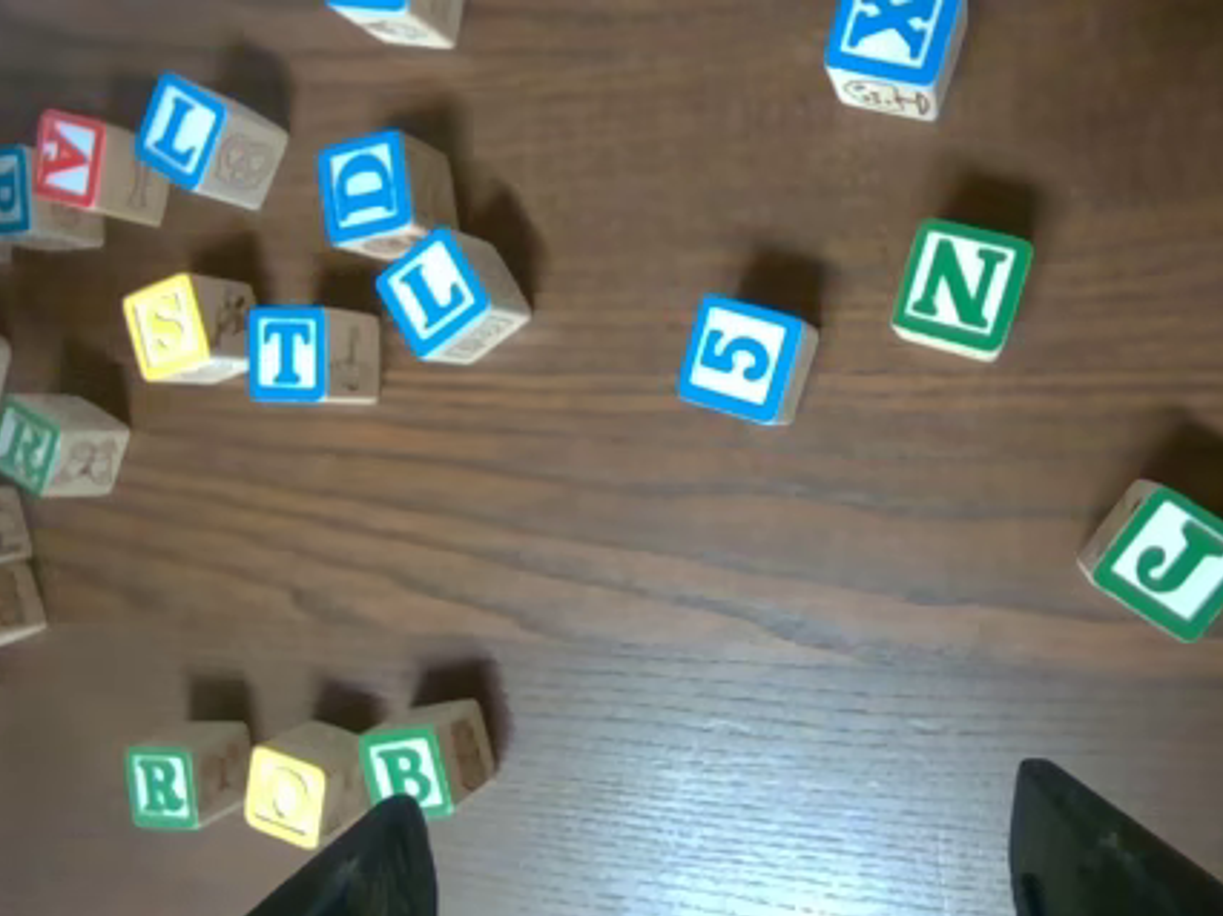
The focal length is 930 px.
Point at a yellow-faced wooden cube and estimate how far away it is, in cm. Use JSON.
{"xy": [182, 314], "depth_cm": 31.3}
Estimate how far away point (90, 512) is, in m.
0.371
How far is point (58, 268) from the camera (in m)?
0.364
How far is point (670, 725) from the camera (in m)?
0.309
